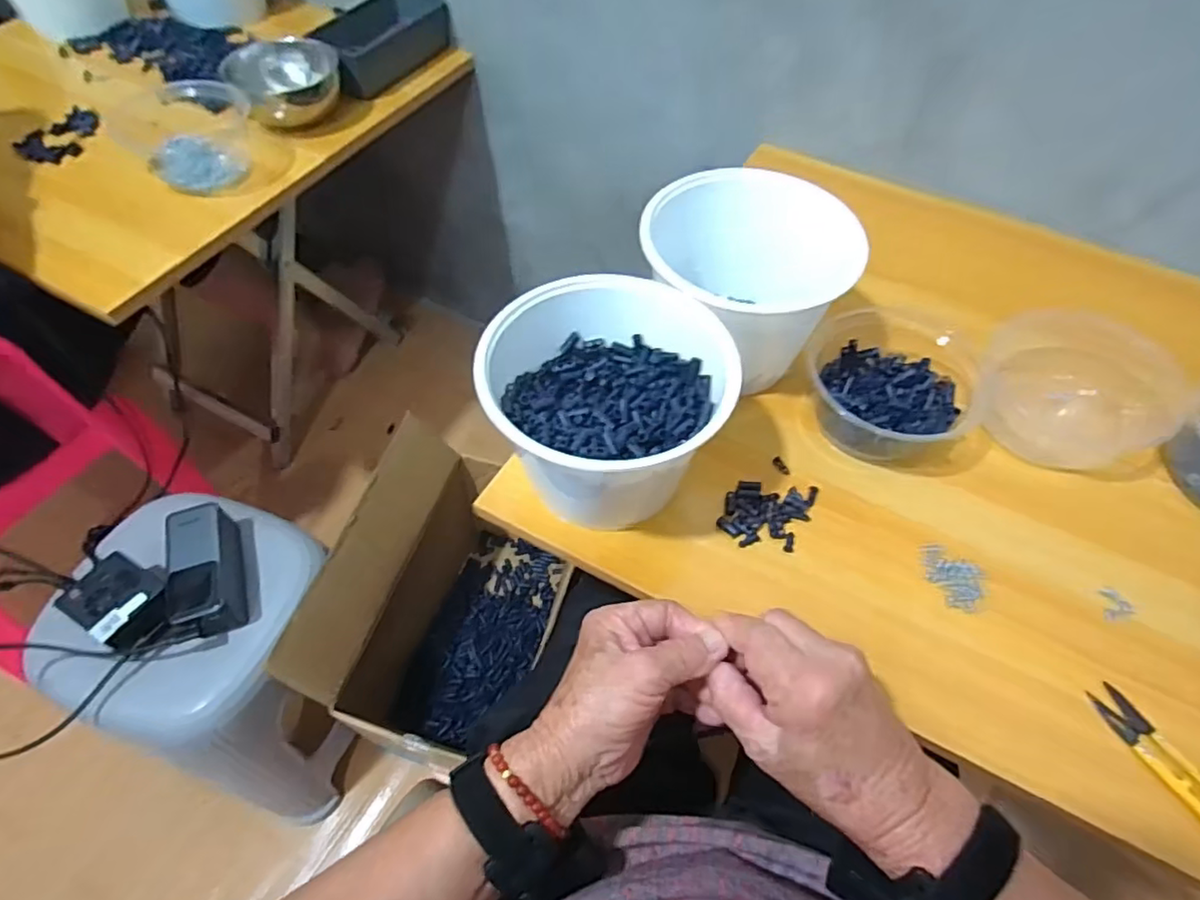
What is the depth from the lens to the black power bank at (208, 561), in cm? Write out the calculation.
Edge pixels: (201, 501), (217, 637)
Physical size across the view ≈ 14.1 cm
Size in pixels = √((217 - 201)² + (637 - 501)²) = 137 px
Focal length ≈ 620 px
Depth = focal length · physical size / size in pixels = 620 · 14.1 / 137 = 63.8 cm
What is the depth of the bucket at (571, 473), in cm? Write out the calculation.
Edge pixels: (473, 383), (742, 383)
Physical size across the view ≈ 19.6 cm
Size in pixels = 742 - 473 = 269 px
Depth = focal length · physical size / size in pixels = 620 · 19.6 / 269 = 45.2 cm
